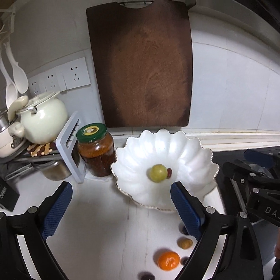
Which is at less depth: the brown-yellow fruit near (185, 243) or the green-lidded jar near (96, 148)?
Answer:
brown-yellow fruit
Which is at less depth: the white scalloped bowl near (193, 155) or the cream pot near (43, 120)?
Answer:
cream pot
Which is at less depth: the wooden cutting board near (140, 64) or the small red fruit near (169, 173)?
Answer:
wooden cutting board
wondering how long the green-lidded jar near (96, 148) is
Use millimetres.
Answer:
158
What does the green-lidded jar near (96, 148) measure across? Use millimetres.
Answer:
95
